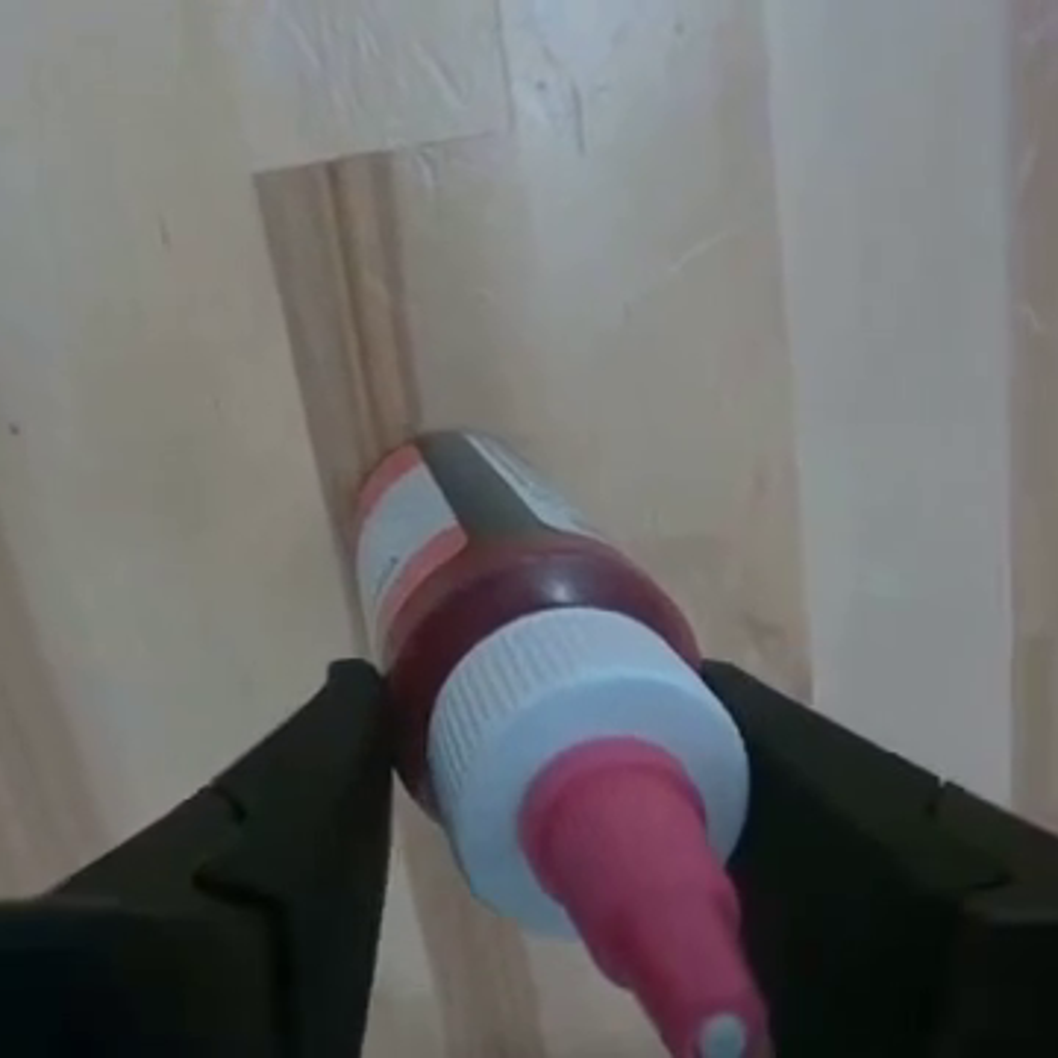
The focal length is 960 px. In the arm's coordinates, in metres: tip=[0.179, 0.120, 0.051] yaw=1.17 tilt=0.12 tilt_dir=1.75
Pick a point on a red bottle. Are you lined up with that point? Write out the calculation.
Red bottle: pixel (521, 630)
Going straight down, the gripper lands at: (541, 696)
Gap right in the image: about -0.006 m
Gap up in the image: about 0.017 m
Image right, in the arm's axes = (cos(yaw), sin(yaw)) = (cos(1.17), sin(1.17)) = (0.390, 0.921)
Image up, in the arm's axes = (-sin(yaw), cos(yaw)) = (-0.921, 0.390)
Move = gap right * image right + gap up * image up = -0.006 * (0.390, 0.921) + 0.017 * (-0.921, 0.390) = (-0.018, 0.001) m
Target = tip + move = (0.179, 0.120) + (-0.018, 0.001) = (0.161, 0.121) m
Distance to move = sqrt((-0.018)^2 + 0.001^2) = 0.018 m
Lined up (within 0.02 m)? 0.018 < 0.02, so yes
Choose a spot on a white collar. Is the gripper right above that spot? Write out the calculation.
White collar: pixel (551, 692)
Going straight down, the gripper lands at: (541, 696)
Gap right in the image: about -0.006 m
Gap up in the image: about 0.016 m
Image right, in the arm's axes = (cos(yaw), sin(yaw)) = (cos(1.17), sin(1.17)) = (0.390, 0.921)
Image up, in the arm's axes = (-sin(yaw), cos(yaw)) = (-0.921, 0.390)
Move = gap right * image right + gap up * image up = -0.006 * (0.390, 0.921) + 0.016 * (-0.921, 0.390) = (-0.017, 0.001) m
Target = tip + move = (0.179, 0.120) + (-0.017, 0.001) = (0.162, 0.121) m
Distance to move = sqrt((-0.017)^2 + 0.001^2) = 0.017 m
Lined up (within 0.02 m)? 0.017 < 0.02, so yes
